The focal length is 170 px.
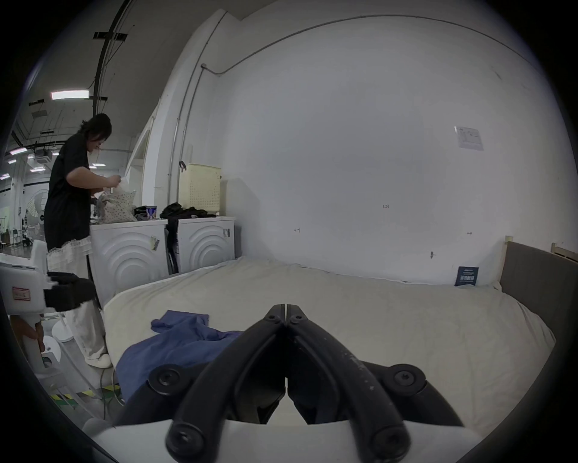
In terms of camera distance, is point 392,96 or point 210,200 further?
point 210,200

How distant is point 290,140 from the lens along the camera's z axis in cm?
129.8

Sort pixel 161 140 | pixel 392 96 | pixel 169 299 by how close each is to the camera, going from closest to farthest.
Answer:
pixel 169 299 → pixel 392 96 → pixel 161 140

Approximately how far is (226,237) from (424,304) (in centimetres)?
149.9

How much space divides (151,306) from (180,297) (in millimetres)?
144

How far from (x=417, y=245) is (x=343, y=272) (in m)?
0.543

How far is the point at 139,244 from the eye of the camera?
80.2 centimetres

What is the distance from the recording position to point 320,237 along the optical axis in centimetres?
123.6

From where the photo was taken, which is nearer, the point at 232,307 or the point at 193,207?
the point at 232,307

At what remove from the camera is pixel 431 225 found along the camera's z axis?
0.820 m

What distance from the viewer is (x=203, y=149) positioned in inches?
76.60

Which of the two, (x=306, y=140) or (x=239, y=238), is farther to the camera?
(x=239, y=238)

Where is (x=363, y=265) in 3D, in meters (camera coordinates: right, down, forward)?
(0.506, 0.226, 1.076)

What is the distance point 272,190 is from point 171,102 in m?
1.883

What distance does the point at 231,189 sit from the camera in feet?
5.647

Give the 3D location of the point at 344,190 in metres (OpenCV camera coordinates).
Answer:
(0.383, -0.288, 1.113)

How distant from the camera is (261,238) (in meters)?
1.534

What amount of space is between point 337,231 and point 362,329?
758 mm

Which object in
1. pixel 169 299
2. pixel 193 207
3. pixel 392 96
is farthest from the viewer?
pixel 193 207

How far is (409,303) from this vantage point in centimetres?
61.4

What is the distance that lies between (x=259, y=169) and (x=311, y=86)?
90.9cm

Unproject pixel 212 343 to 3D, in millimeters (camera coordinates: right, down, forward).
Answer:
(-209, 305, 376)

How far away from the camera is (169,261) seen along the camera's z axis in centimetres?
102.6
